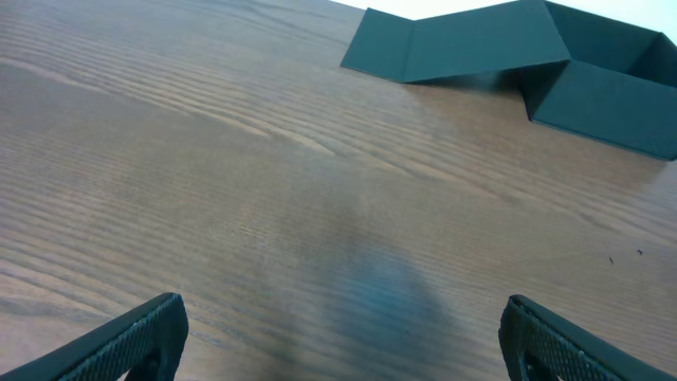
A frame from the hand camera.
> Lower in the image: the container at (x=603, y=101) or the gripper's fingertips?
the gripper's fingertips
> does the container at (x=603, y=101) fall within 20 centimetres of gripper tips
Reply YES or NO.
NO
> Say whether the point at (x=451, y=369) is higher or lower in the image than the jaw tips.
lower
